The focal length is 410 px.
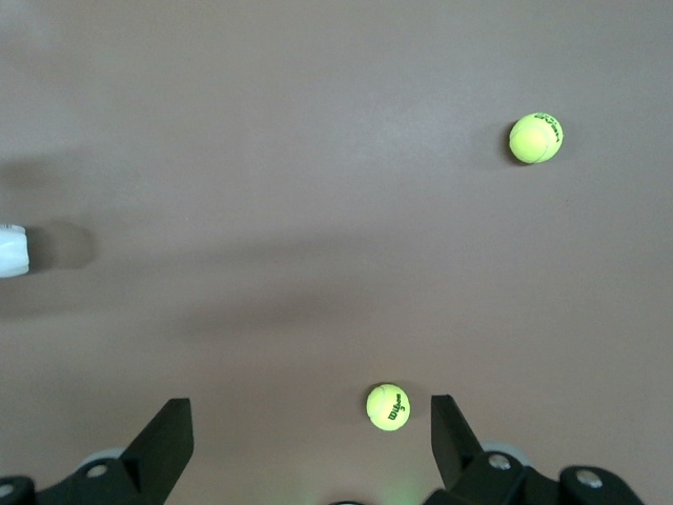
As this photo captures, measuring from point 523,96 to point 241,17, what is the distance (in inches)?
16.39

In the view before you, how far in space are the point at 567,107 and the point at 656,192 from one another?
0.186 meters

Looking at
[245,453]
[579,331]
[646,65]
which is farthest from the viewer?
[245,453]

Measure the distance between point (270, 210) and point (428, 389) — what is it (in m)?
0.388

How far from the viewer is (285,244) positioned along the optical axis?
634 millimetres

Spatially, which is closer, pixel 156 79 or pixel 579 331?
pixel 156 79

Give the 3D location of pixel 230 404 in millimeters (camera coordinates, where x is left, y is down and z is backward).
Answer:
(184, 256, -690)

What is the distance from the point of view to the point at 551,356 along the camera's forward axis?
0.652m

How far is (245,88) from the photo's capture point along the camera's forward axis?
591 mm

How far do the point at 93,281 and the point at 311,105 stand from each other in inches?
17.70

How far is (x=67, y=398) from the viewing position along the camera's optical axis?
699 millimetres

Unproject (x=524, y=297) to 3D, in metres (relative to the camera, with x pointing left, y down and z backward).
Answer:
(-0.290, 0.067, -0.635)

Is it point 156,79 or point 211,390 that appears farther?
point 211,390

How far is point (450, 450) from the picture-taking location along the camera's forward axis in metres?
0.127

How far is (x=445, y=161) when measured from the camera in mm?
600

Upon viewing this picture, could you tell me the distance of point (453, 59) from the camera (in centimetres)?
57.2

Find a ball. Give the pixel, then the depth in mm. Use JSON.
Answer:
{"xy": [388, 406], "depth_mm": 619}

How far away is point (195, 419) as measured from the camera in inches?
27.46
